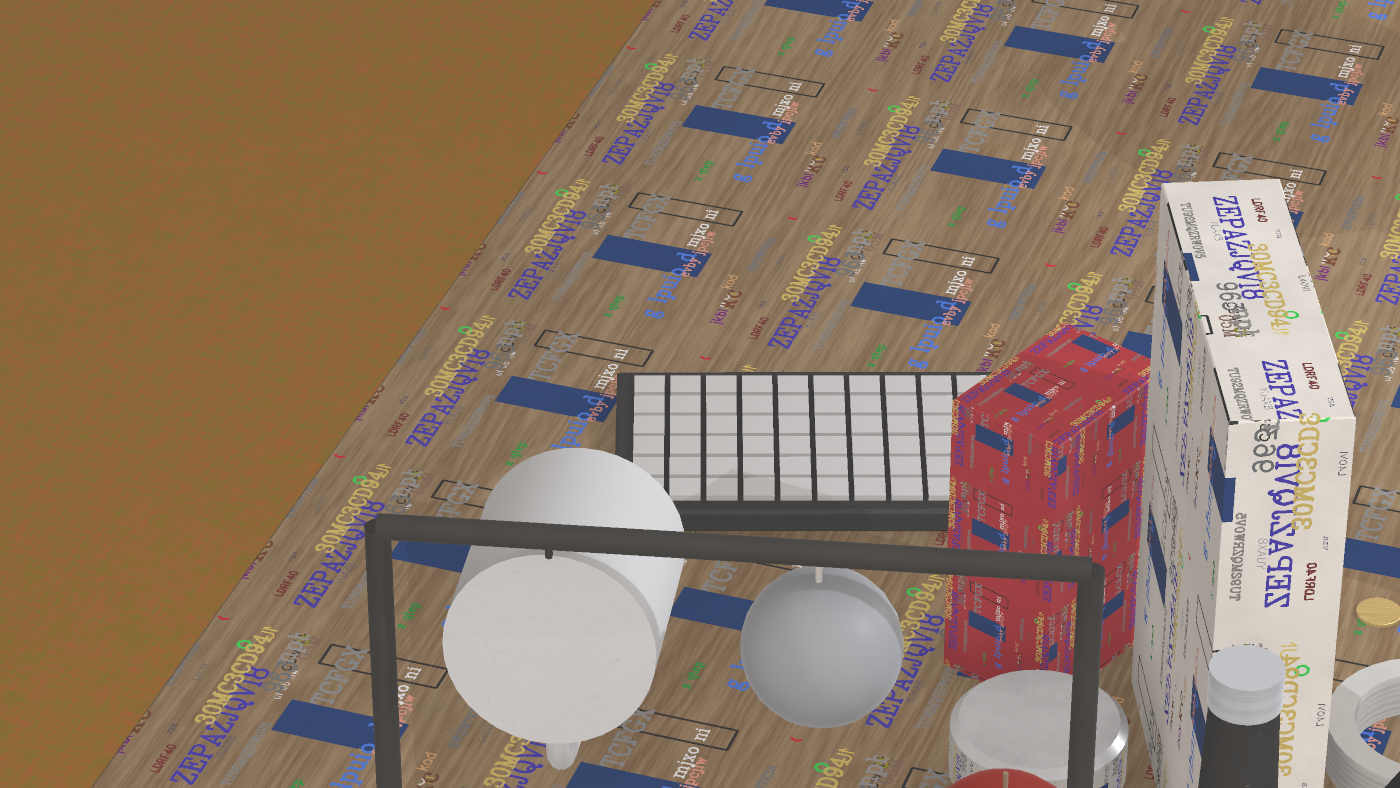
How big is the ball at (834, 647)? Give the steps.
True size ≈ 6.6 cm
Endpoints: (740, 642), (902, 652)
Size in the image = √((902 - 740)² + (652 - 642)²) = 162 px
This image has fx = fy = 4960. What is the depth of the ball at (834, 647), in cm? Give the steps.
Distance from the camera = focal length · true size / size in the image = 4960 · 6.6 / 162 = 202.1 cm
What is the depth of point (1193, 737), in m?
2.249
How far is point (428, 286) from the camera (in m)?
3.933
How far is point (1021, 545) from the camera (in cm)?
237.5
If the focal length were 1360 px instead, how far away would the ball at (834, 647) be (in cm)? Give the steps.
Distance from the camera = focal length · true size / size in the image = 1360 · 6.6 / 162 = 55.4 cm
